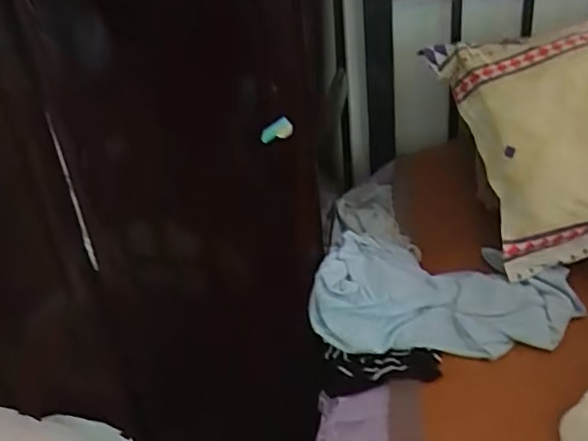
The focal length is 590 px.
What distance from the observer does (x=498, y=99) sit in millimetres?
916

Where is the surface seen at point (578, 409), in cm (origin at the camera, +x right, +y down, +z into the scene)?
(31.2, 20.7, 64.8)

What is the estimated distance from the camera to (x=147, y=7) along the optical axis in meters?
0.970

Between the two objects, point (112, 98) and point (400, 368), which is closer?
point (400, 368)

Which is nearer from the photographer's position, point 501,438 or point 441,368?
point 501,438

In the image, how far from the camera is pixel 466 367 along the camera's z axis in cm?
76.0

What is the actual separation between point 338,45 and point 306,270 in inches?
15.51

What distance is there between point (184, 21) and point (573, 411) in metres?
0.745

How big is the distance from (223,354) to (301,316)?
0.795 ft

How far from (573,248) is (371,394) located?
0.382 metres

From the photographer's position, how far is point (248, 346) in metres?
1.210

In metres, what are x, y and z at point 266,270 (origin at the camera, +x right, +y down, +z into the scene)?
(-0.050, 0.092, 1.094)

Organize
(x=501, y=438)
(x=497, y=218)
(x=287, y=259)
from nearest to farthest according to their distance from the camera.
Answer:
(x=501, y=438) → (x=287, y=259) → (x=497, y=218)

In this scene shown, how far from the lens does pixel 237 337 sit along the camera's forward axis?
1.221 m

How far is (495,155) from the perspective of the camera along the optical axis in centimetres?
91.1

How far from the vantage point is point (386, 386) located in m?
0.762

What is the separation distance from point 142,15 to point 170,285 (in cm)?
54.6

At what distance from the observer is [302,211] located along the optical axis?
3.027ft

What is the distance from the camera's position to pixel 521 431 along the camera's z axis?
67.2cm

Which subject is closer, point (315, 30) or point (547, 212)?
point (315, 30)

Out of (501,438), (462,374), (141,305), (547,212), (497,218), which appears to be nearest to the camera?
(501,438)

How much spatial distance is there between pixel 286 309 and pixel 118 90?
535 millimetres

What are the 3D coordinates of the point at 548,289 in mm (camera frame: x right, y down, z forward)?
(365, 98, 846)
